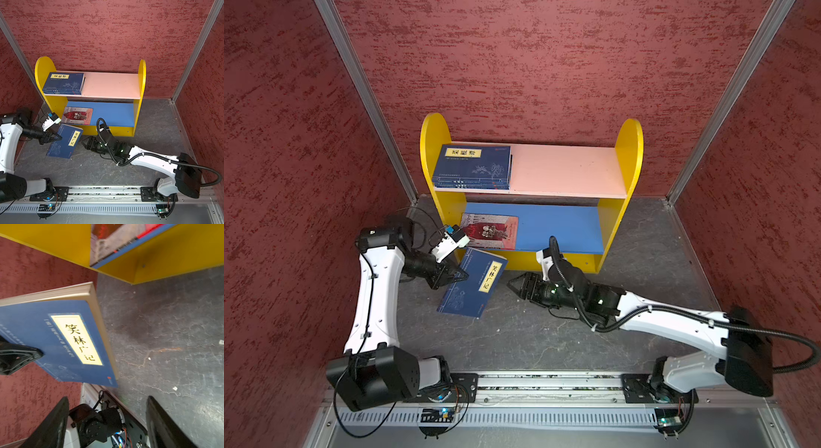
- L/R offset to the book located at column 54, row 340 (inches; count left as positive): 2.4
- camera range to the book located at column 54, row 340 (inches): 6.1
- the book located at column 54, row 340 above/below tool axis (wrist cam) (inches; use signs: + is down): -0.4
